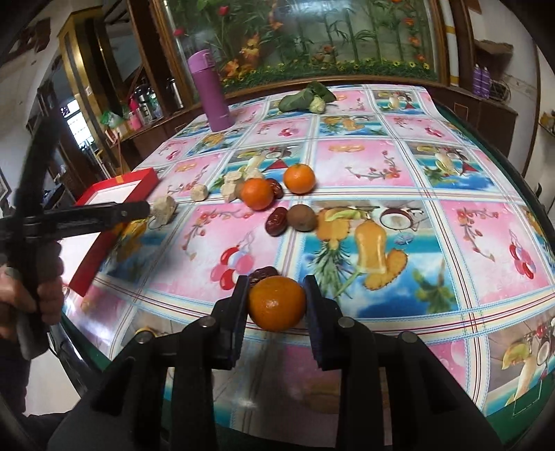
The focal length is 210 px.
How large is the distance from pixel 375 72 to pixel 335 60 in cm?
25.6

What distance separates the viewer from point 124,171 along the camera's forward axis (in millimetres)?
1796

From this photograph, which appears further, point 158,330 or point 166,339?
point 158,330

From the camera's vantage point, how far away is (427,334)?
101mm

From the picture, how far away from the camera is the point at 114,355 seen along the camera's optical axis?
5.08 inches

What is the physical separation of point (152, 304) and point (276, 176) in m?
0.210

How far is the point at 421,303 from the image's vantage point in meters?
0.118

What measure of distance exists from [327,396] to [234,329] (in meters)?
0.076

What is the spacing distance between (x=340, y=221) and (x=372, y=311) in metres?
0.092

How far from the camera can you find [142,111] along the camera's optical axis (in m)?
1.415

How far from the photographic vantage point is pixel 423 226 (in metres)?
0.164

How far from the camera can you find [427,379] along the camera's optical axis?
4.3 centimetres

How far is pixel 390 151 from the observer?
264 mm

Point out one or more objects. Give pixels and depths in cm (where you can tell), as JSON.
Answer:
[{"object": "kiwi", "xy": [302, 218], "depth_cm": 18.2}, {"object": "dark red date", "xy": [264, 274]}]

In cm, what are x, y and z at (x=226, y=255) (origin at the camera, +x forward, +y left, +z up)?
(19.5, 4.5, -2.4)

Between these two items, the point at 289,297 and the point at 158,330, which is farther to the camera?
the point at 158,330

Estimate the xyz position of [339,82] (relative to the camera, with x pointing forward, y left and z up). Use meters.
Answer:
(1.010, -0.382, 0.870)

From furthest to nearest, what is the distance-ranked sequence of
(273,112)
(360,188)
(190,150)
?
1. (273,112)
2. (190,150)
3. (360,188)
